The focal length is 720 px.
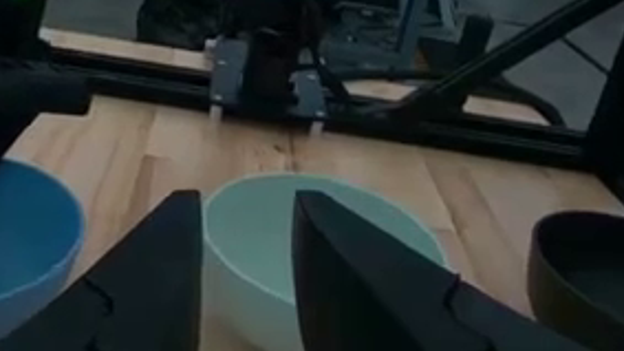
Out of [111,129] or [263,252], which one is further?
[111,129]

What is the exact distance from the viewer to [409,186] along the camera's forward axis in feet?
2.363

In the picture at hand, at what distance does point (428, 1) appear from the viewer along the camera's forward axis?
303.9 cm

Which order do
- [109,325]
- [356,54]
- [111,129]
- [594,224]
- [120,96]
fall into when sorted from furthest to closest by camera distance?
1. [356,54]
2. [120,96]
3. [111,129]
4. [594,224]
5. [109,325]

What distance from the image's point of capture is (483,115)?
88.7cm

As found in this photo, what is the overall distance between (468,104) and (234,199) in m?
0.530

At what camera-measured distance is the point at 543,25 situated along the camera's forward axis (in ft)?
2.541

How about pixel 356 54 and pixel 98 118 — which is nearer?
pixel 98 118

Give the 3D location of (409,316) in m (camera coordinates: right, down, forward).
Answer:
(0.009, 0.013, 0.071)

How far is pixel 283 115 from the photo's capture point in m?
0.771

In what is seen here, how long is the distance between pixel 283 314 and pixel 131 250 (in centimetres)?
32.3

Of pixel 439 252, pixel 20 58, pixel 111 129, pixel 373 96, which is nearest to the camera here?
pixel 20 58

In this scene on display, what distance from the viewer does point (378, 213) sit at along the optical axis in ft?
1.704

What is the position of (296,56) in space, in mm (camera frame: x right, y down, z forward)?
(-18, -126, 754)

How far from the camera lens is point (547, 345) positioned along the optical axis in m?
0.068

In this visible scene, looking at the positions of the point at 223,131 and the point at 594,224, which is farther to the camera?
the point at 223,131

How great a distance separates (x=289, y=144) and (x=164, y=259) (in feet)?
2.207

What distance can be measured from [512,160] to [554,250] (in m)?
0.302

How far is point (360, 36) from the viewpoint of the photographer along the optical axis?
3050 mm

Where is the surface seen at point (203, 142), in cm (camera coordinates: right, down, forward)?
(-10.9, -3.3, 71.1)

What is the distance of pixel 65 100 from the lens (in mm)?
377

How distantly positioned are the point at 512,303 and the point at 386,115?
0.290 meters

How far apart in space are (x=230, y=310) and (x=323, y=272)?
342mm
